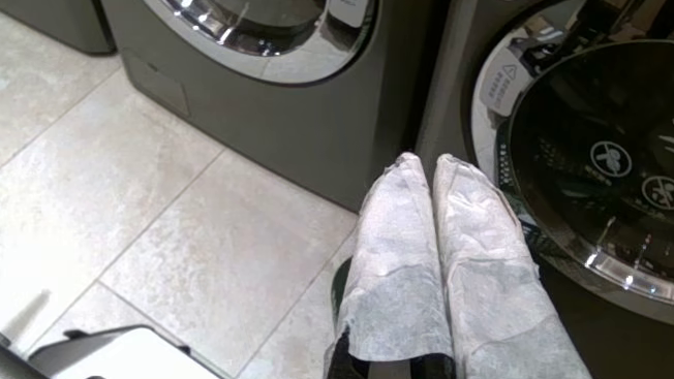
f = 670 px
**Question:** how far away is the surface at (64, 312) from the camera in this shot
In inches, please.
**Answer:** Looks like 48.5 inches.

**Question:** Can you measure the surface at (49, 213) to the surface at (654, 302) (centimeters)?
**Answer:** roughly 108.6 centimeters

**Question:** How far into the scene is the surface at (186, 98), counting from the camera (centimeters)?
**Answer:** Around 136.5 centimeters.

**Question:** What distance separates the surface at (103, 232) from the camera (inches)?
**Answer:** Depth: 51.9 inches.

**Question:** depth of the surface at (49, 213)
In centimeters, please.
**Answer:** 133.6 centimeters or so.

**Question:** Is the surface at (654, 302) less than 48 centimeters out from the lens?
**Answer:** no

